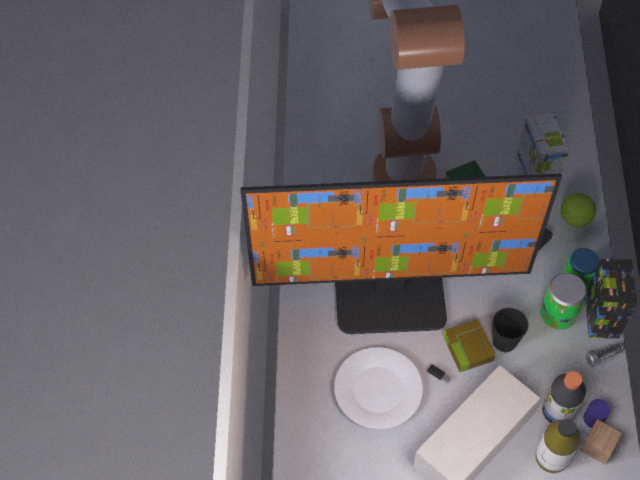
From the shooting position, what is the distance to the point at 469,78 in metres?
2.534

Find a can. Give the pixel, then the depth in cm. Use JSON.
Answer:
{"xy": [563, 301], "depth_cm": 211.3}

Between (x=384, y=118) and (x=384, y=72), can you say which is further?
(x=384, y=72)

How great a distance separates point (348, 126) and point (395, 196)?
1.896ft

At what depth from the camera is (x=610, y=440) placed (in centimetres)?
203.0

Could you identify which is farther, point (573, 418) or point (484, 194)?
point (573, 418)

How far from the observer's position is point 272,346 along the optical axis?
2.935m

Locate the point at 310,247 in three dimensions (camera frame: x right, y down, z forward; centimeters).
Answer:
(-1.8, 1.4, 205.7)

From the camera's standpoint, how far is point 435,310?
7.272 feet

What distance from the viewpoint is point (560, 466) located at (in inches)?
79.54

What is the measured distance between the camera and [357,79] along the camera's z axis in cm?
253.4

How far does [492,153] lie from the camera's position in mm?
2426

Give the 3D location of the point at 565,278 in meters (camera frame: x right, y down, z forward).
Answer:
(0.477, 0.075, 2.139)

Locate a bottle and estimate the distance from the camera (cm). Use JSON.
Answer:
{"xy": [557, 445], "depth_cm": 195.5}

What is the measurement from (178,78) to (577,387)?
72.74 inches

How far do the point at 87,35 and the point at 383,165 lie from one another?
4.951 ft

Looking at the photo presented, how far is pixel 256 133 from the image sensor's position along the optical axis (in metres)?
2.475

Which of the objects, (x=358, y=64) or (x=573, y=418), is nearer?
(x=573, y=418)

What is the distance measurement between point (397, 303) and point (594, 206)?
0.463 meters
